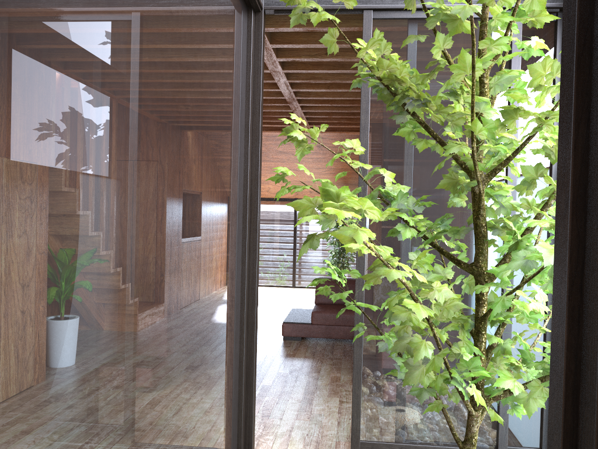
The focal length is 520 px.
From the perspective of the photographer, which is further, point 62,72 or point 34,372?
point 62,72

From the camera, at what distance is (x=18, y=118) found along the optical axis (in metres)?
0.86

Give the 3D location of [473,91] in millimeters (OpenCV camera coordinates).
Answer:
(435, -357, 1359)

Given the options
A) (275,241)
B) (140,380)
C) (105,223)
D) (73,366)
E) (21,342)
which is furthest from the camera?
(275,241)

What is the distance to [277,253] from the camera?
9.06m

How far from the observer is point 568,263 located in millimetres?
558

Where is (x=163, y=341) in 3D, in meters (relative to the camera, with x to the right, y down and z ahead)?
(-0.43, 0.34, 1.55)

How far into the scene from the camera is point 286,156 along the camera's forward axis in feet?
26.2

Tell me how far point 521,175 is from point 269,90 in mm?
2442

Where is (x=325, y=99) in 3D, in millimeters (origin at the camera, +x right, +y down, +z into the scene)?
(169, -1194, 4844)

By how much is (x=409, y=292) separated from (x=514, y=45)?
1.78 meters

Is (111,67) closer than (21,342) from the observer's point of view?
No

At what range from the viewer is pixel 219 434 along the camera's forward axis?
226 centimetres

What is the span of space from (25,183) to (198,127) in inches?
39.4

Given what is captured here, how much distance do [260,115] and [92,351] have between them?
173 cm

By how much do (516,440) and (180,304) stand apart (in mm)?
1918

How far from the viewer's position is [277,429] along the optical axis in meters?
3.00

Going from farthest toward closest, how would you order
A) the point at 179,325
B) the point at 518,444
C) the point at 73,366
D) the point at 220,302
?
the point at 518,444 > the point at 220,302 > the point at 179,325 > the point at 73,366

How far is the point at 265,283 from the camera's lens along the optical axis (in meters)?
9.09

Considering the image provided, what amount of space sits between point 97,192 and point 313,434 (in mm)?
2263

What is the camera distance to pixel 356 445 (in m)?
2.62

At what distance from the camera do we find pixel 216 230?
2116mm
